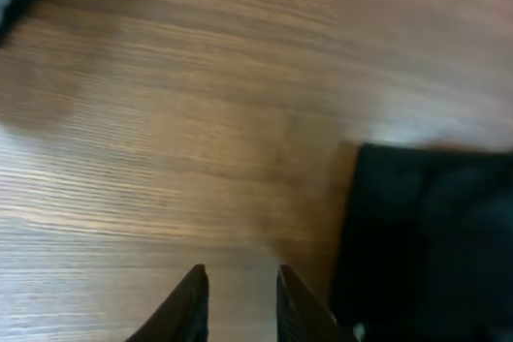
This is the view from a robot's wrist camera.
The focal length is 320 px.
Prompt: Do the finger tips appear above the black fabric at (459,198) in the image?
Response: no

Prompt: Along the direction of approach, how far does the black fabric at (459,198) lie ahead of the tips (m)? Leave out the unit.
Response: 0.133

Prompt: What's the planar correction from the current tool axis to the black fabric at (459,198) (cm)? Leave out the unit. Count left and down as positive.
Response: -16.4, 5.2

